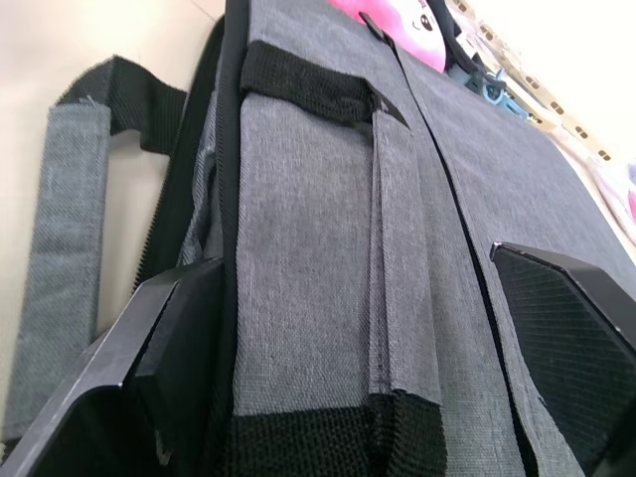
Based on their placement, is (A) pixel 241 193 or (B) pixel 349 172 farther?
(B) pixel 349 172

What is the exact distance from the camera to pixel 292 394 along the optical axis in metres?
0.082

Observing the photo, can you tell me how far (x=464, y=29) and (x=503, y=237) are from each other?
34.4 centimetres

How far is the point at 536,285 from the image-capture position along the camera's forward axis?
81 mm

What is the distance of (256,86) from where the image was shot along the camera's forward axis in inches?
4.95

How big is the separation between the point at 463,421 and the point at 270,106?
0.360 feet

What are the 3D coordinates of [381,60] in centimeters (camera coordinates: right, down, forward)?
(3.4, -9.4, 20.6)

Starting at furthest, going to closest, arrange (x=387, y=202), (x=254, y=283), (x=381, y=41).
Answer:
(x=381, y=41) → (x=387, y=202) → (x=254, y=283)

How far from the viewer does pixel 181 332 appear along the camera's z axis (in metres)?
0.068

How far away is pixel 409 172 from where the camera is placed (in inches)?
5.48

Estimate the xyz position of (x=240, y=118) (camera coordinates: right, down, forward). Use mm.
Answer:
(-24, -38, 125)

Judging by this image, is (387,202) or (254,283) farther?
(387,202)

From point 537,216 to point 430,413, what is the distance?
16.3cm

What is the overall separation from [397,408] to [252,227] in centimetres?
5.6

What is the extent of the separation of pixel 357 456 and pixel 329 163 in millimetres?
87

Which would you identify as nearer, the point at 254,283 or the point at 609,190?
the point at 254,283

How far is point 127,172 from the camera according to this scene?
0.391 ft

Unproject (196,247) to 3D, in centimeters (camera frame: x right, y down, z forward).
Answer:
(-3.3, 0.3, 10.8)

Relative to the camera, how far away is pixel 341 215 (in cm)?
11.9

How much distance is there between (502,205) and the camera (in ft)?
0.634

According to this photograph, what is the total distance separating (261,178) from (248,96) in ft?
0.108

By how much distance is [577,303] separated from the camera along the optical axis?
0.067 m

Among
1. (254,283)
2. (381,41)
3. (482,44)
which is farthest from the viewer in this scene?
(482,44)
